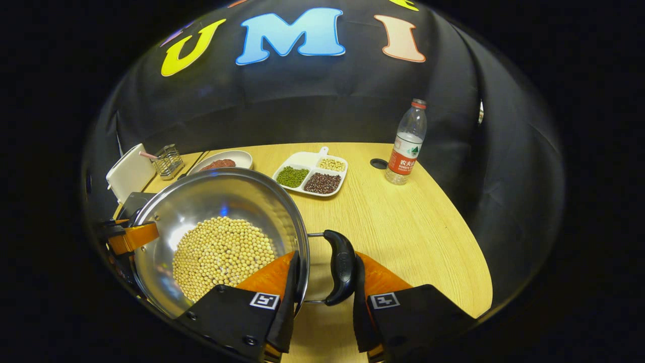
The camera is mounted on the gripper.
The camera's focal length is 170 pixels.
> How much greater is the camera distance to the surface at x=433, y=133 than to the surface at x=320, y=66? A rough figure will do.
Around 16 centimeters.
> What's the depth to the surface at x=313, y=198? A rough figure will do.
Around 34 centimeters.
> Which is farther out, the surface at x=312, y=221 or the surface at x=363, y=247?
The surface at x=312, y=221.
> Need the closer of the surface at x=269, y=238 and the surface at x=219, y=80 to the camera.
The surface at x=269, y=238.
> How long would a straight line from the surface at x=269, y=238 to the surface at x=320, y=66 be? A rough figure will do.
Around 54 centimeters.
